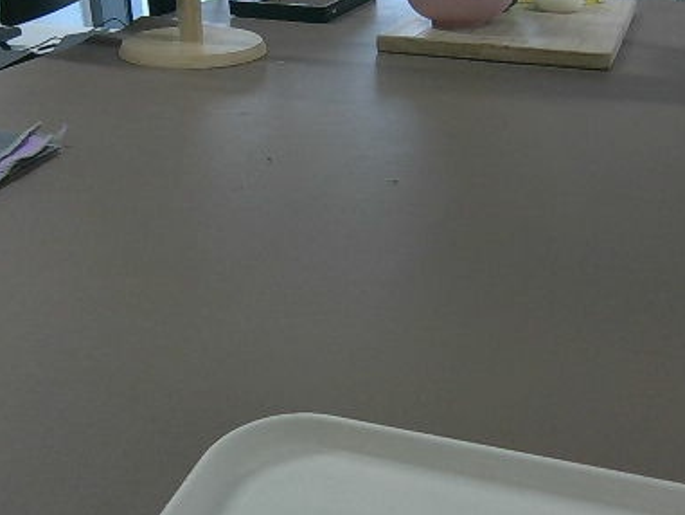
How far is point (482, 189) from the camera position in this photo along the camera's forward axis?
1.709 feet

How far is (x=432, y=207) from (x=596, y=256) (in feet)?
0.34

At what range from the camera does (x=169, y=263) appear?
1.419 ft

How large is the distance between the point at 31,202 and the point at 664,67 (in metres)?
0.60

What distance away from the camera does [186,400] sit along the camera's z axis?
32.6 centimetres

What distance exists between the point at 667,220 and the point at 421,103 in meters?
0.27

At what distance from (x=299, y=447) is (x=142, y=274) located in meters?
0.17

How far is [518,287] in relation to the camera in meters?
0.41

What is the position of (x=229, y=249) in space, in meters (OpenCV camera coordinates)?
(-0.060, -0.004, 0.448)

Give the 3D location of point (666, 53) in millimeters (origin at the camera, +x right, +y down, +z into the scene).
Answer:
(333, -210, 858)

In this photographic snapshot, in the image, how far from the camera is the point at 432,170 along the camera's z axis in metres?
0.55

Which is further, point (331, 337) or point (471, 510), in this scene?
point (331, 337)

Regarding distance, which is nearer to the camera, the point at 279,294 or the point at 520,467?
the point at 520,467

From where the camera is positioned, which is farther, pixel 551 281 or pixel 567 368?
pixel 551 281

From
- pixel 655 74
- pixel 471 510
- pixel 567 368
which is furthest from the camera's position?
pixel 655 74

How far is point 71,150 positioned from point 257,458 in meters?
0.37

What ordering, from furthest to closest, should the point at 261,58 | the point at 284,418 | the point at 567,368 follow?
1. the point at 261,58
2. the point at 567,368
3. the point at 284,418

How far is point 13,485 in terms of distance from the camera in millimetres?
283

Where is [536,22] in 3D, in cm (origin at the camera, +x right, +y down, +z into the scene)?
(21.3, -25.8, 91.7)

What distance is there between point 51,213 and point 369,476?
11.47 inches

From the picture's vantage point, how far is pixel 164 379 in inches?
13.36

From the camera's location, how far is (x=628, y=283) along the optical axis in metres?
0.41

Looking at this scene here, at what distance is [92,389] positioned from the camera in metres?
0.33
